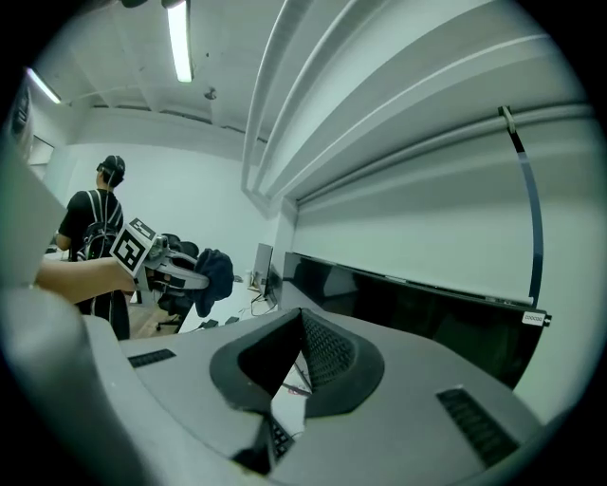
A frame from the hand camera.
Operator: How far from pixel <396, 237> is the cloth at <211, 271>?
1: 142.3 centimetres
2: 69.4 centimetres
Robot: 2
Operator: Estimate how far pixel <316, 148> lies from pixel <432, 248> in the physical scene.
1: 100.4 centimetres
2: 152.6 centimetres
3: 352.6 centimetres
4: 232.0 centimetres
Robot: 1
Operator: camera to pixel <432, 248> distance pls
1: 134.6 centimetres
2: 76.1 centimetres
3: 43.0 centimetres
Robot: 3
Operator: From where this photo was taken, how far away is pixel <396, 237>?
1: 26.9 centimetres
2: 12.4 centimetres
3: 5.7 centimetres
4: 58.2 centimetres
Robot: 4
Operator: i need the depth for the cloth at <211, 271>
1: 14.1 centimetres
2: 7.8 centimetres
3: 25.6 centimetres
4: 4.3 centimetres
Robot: 3
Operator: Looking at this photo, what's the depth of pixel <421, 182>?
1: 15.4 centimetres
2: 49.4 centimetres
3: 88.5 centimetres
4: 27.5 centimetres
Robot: 2
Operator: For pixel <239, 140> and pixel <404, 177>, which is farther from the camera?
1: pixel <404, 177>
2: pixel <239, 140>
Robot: 2
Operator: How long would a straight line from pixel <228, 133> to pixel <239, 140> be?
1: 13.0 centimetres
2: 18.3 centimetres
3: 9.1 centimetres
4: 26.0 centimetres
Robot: 4
